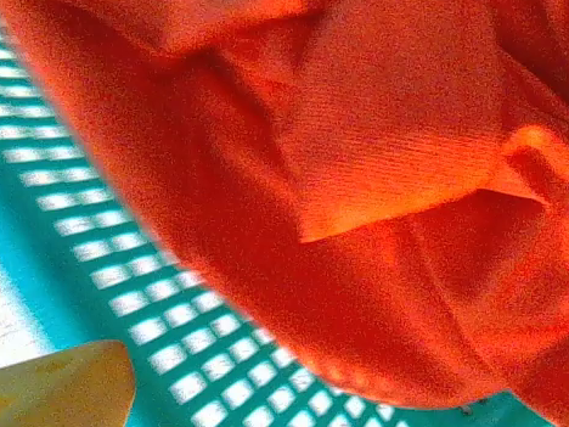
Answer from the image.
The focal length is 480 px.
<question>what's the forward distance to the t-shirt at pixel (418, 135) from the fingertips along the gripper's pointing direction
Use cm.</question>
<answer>4.7</answer>
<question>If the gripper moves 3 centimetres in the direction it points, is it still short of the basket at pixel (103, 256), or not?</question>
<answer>Yes.</answer>
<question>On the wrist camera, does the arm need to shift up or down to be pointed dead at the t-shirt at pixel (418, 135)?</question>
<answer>up</answer>
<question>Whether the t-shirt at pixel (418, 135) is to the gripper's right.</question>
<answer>Yes.</answer>
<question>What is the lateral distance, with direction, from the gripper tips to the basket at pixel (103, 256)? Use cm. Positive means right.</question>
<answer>-7.9</answer>
